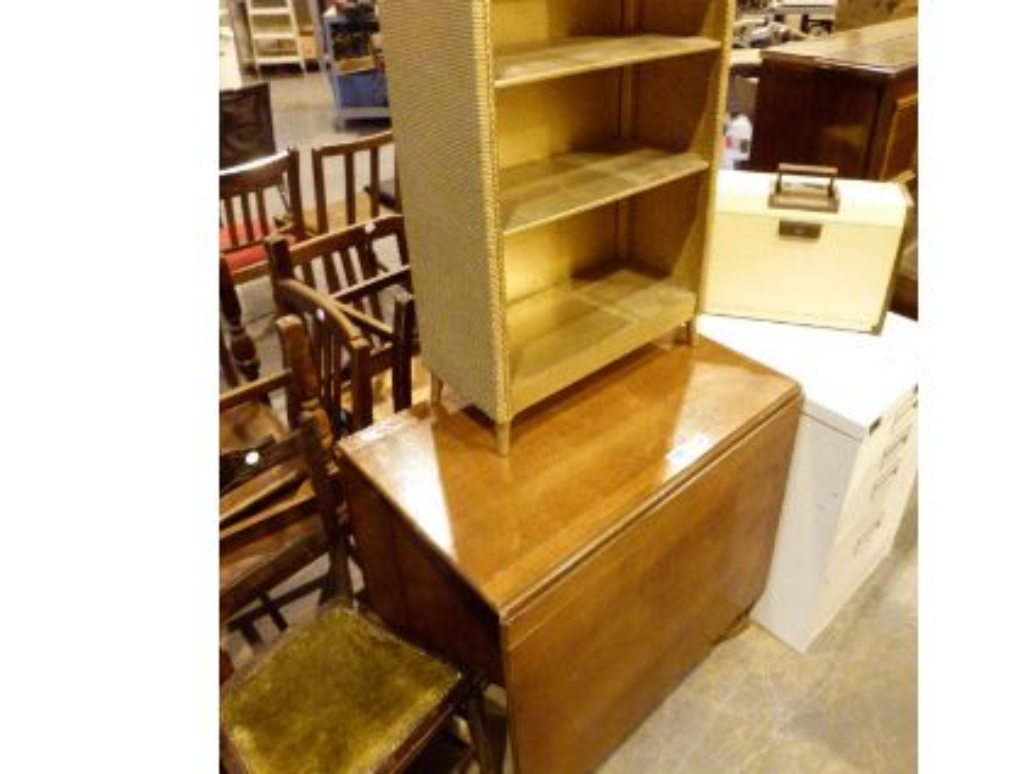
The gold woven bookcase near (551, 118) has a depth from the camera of 161.8 centimetres.
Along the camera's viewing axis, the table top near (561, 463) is 151.5 centimetres out.
